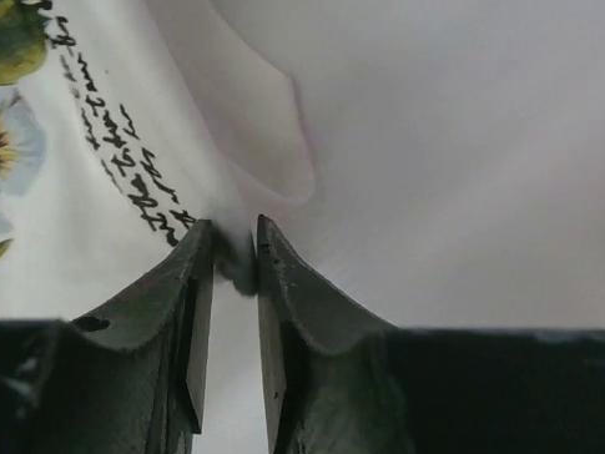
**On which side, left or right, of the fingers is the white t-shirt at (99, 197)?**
left

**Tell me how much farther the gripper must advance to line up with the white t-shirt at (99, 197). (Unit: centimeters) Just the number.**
1.6

